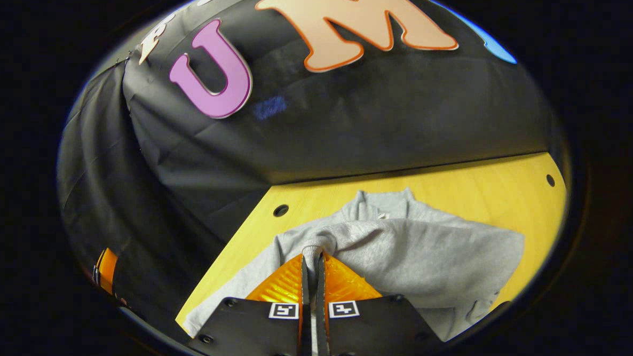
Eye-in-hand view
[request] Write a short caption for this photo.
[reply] Robot gripper pinching a garment on a table
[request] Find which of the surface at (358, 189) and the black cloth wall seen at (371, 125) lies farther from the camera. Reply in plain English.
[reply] That would be the surface at (358, 189).
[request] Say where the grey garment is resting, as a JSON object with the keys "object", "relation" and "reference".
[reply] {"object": "grey garment", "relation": "on", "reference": "wooden table"}
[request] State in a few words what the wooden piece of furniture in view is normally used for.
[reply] Putting things on or working at
